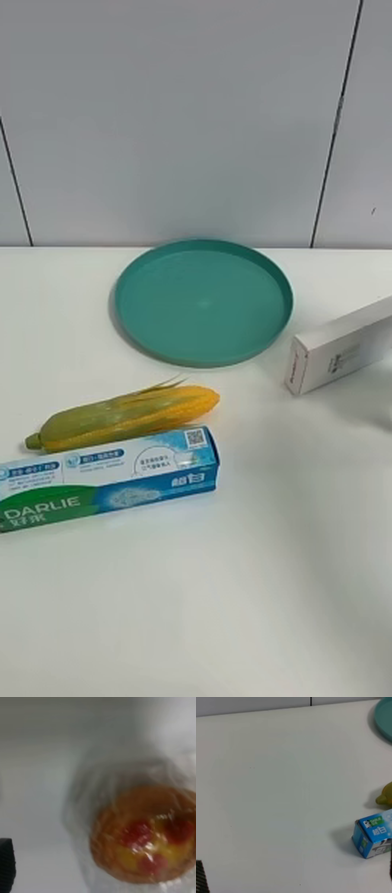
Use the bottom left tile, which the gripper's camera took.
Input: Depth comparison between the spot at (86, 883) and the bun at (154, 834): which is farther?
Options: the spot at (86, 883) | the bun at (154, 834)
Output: the spot at (86, 883)
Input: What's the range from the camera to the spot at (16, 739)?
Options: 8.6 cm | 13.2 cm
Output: 13.2 cm
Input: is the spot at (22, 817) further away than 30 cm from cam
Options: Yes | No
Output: No
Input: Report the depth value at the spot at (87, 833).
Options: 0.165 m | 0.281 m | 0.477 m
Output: 0.165 m
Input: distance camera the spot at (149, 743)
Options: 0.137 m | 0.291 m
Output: 0.137 m
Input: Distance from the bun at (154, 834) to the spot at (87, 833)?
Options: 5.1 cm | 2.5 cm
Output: 5.1 cm
